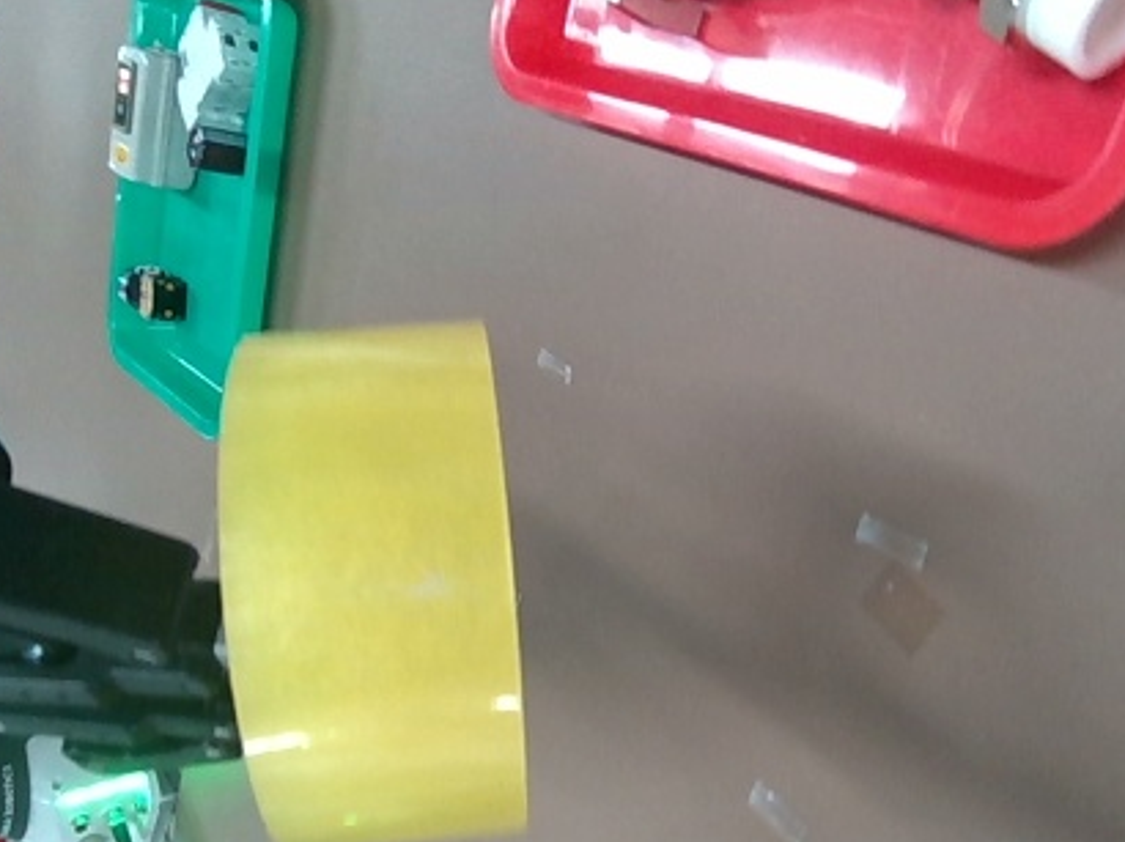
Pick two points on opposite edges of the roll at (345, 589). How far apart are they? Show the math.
True span: about 6.0 cm
Endpoints: (220, 598), (513, 577)
Span in the image = sqrt((513 - 220)^2 + (598 - 577)^2) = 294 px
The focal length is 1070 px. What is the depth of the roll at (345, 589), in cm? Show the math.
Distance = focal length * true span / span in the image = 1070 * 6.0 / 294 = 21.8 cm
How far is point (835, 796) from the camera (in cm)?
42.7
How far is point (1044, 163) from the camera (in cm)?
33.9
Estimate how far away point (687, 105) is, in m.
0.442
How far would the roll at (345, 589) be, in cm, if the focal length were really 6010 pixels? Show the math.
Distance = focal length * true span / span in the image = 6010 * 6.0 / 294 = 122.7 cm
